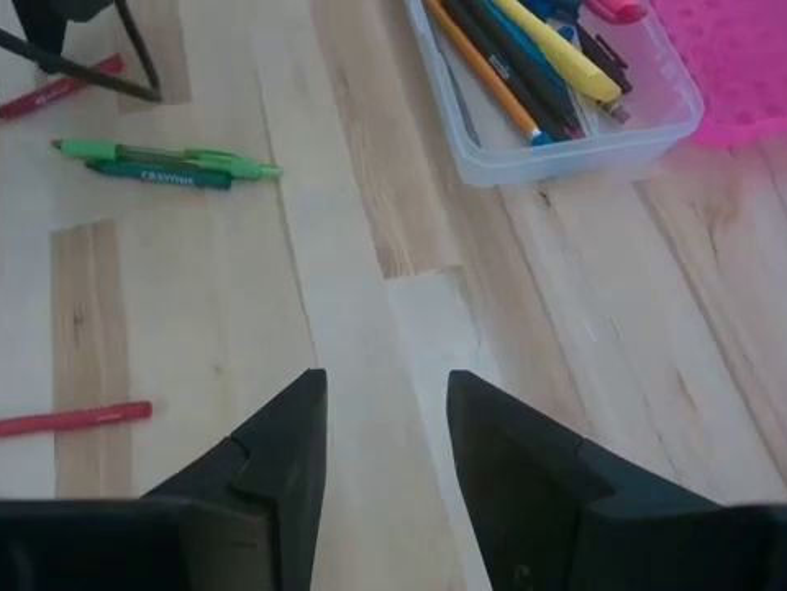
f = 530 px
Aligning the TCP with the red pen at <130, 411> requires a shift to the left.
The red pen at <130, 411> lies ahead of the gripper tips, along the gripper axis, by 12.9 cm.
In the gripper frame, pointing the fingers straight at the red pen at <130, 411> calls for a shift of 11.3 cm left and 8.6 cm down.
